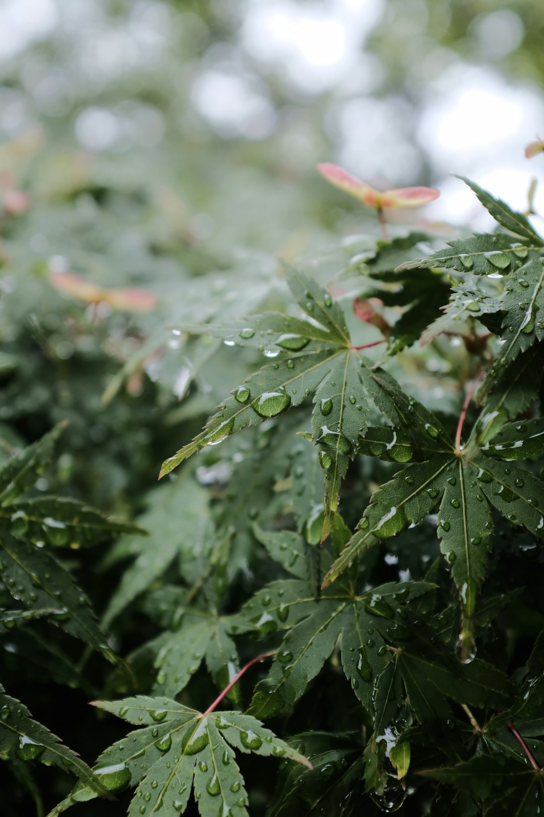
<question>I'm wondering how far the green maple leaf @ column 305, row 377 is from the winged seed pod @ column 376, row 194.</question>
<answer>2.4 in</answer>
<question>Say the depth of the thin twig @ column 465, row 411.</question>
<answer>5.7 in</answer>
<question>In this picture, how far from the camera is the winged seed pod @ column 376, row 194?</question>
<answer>6.4 in</answer>
